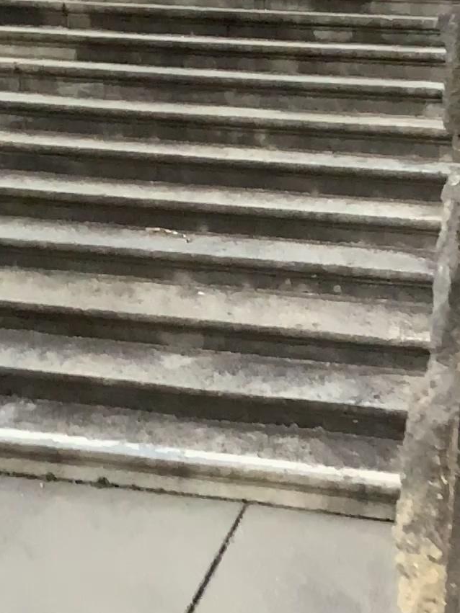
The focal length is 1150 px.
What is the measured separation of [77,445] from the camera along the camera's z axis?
3.82m

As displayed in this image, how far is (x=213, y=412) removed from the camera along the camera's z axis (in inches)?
157

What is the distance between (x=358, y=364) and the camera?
4.08m

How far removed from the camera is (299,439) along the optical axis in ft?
12.5

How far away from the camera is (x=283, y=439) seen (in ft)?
12.5
